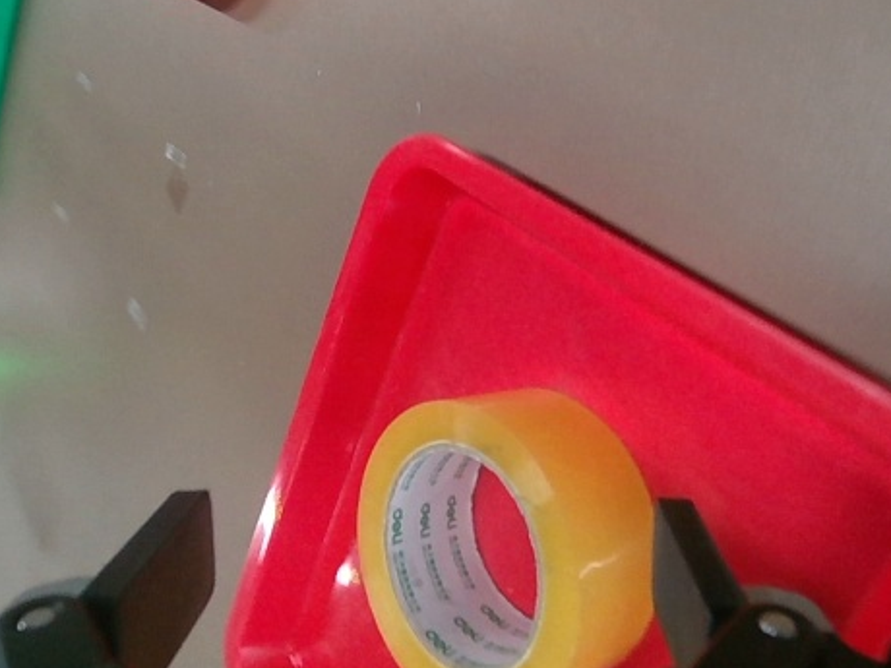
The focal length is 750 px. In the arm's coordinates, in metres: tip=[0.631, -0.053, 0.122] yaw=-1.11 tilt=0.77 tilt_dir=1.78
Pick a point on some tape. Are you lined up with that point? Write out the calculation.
Tape: pixel (456, 636)
Going straight down, the gripper lands at: (707, 428)
Gap right in the image ≈ -0.089 m
Gap up in the image ≈ -0.084 m
Image right, in the arm's axes = (cos(yaw), sin(yaw)) = (cos(-1.11), sin(-1.11)) = (0.445, -0.896)
Image up, in the arm's axes = (-sin(yaw), cos(yaw)) = (0.896, 0.445)
Move = gap right × image right + gap up × image up = -0.089 × (0.445, -0.896) + (-0.084) × (0.896, 0.445) = (-0.115, 0.042) m
Target = tip + move = (0.631, -0.053) + (-0.115, 0.042) = (0.516, -0.011) m
Length of the move = √((-0.115)² + 0.042²) = 0.122 m
Lined up (within 0.02 m)? 0.122 ≥ 0.02, so no
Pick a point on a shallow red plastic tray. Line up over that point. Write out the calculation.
Shallow red plastic tray: pixel (477, 287)
Going straight down, the gripper lands at: (707, 428)
Gap right in the image ≈ -0.107 m
Gap up in the image ≈ 0.049 m
Image right, in the arm's axes = (cos(yaw), sin(yaw)) = (cos(-1.11), sin(-1.11)) = (0.445, -0.896)
Image up, in the arm's axes = (-sin(yaw), cos(yaw)) = (0.896, 0.445)
Move = gap right × image right + gap up × image up = -0.107 × (0.445, -0.896) + 0.049 × (0.896, 0.445) = (-0.004, 0.118) m
Target = tip + move = (0.631, -0.053) + (-0.004, 0.118) = (0.627, 0.065) m
Length of the move = √((-0.004)² + 0.118²) = 0.118 m
Already lined up (within 0.02 m)? 0.118 ≥ 0.02, so no
